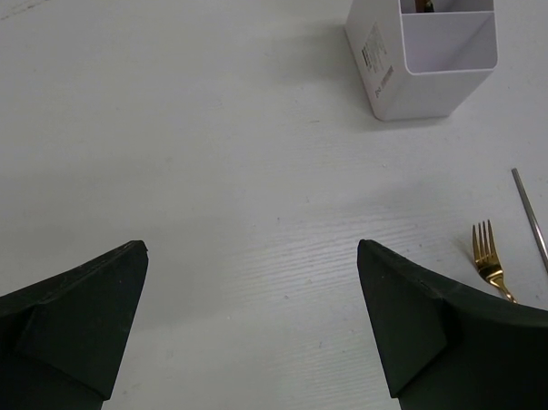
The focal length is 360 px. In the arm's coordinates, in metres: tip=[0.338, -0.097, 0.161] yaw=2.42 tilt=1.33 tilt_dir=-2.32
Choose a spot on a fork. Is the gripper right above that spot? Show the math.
Fork: at (488, 263)
Where the gripper would land: (238, 309)
Gap right in the picture ≈ 0.224 m
Gap up in the picture ≈ 0.042 m
Picture right, in the arm's axes = (cos(yaw), sin(yaw)) = (cos(2.42), sin(2.42)) = (-0.751, 0.661)
Picture up, in the arm's axes = (-sin(yaw), cos(yaw)) = (-0.661, -0.751)
Move = gap right × picture right + gap up × picture up = 0.224 × (-0.751, 0.661) + 0.042 × (-0.661, -0.751) = (-0.196, 0.117) m
Target = tip + move = (0.338, -0.097) + (-0.196, 0.117) = (0.142, 0.020) m
Length of the move = √((-0.196)² + 0.117²) = 0.228 m
Lined up (within 0.02 m)? 0.228 ≥ 0.02, so no
